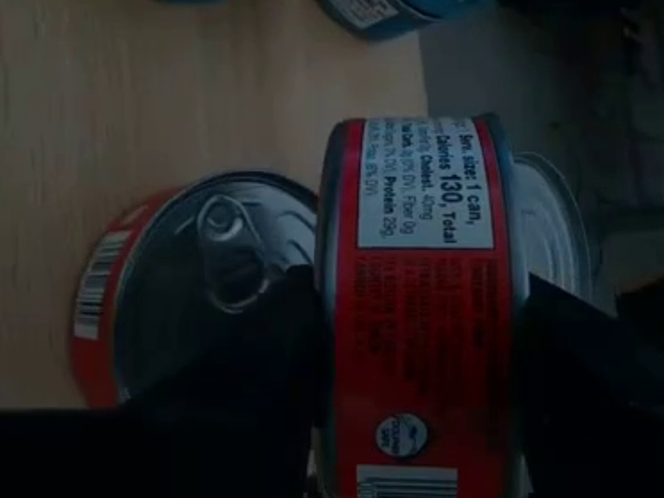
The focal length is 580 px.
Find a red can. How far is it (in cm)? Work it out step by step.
Location: (420, 263)
Edges: (329, 311), (514, 311)
Apparent size = 514 − 329 = 185 px
Actual size ≈ 2.7 cm
Depth = focal length × actual size ÷ apparent size = 580 × 2.7 ÷ 185 = 8.5 cm
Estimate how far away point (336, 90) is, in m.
0.245
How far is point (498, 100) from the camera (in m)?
2.105
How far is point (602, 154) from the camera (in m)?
2.629
